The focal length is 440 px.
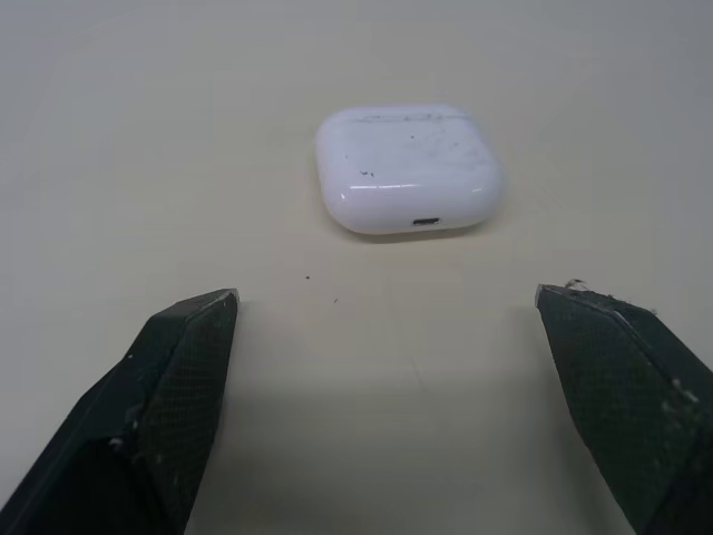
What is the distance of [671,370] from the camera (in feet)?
0.199

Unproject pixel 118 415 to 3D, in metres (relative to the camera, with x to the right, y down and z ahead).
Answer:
(-0.032, 0.020, 0.058)

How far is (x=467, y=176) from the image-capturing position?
0.113 m

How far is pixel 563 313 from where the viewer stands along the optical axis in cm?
8.7

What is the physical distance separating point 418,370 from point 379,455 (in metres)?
0.021

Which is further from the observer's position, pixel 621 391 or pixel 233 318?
pixel 233 318

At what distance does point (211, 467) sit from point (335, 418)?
2.6cm

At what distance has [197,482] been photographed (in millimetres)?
73

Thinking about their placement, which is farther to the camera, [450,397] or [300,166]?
[300,166]

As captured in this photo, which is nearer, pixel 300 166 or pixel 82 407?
pixel 82 407

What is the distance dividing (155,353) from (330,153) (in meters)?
0.071

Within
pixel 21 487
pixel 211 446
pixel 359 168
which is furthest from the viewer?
pixel 359 168

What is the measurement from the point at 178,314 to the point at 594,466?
8.5cm

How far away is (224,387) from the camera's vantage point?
3.44 inches

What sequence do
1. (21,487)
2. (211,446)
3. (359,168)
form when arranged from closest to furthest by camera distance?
(21,487) < (211,446) < (359,168)

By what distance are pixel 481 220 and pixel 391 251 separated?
0.085 feet

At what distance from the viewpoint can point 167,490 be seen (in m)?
0.063

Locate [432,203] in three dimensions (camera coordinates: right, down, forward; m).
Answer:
(0.019, -0.016, 0.112)

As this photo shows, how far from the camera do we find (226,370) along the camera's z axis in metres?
0.092

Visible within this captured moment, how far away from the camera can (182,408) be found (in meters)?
0.068

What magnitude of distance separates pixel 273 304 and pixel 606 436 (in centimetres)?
7.4

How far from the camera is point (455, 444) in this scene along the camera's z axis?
91mm

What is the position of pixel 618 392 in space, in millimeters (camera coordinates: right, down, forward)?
(42, 20, 70)
